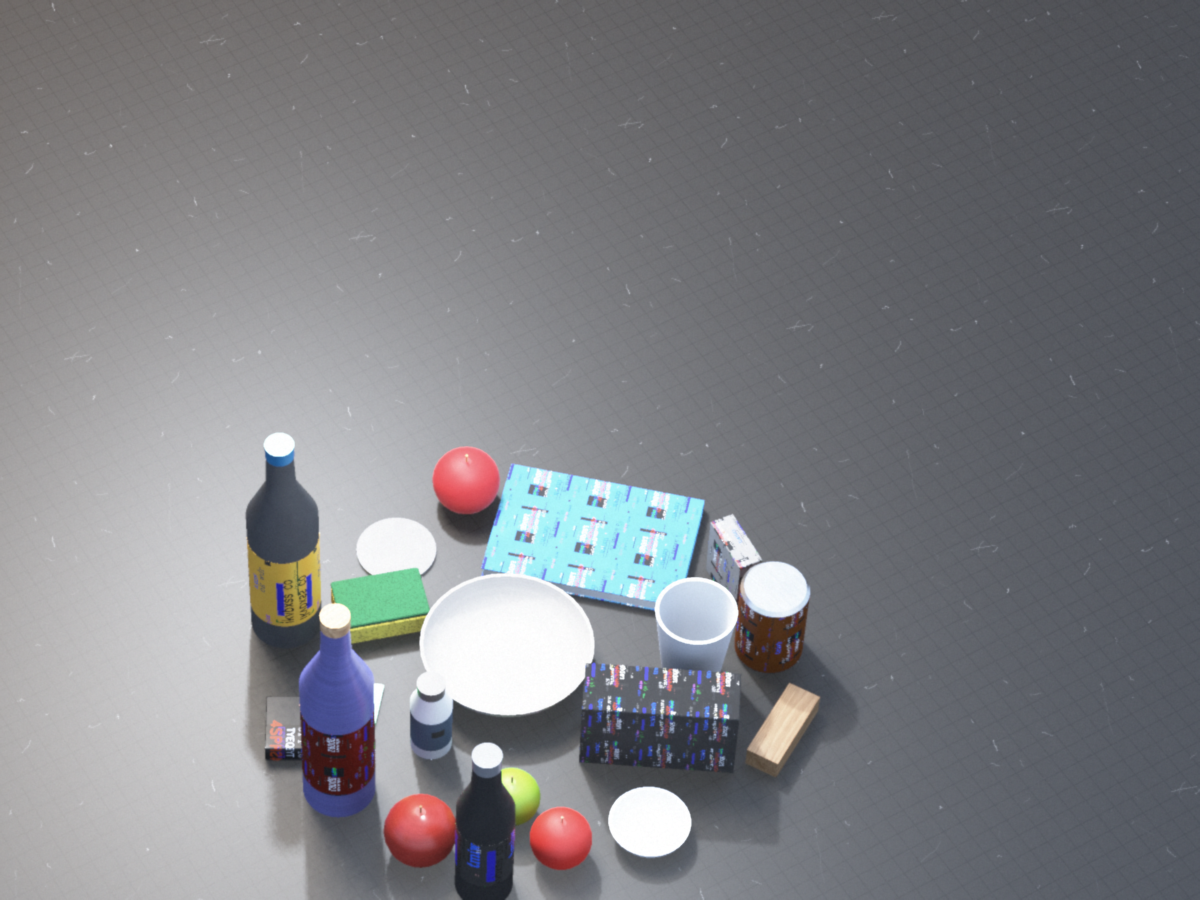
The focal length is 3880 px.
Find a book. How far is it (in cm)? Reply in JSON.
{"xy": [592, 536], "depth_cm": 425.4}
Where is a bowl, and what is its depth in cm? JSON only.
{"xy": [507, 644], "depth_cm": 417.3}
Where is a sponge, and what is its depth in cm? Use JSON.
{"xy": [383, 604], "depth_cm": 416.4}
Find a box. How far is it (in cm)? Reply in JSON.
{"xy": [729, 555], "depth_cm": 416.5}
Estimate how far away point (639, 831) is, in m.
4.030
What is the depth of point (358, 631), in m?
4.155
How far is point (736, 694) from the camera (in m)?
4.028
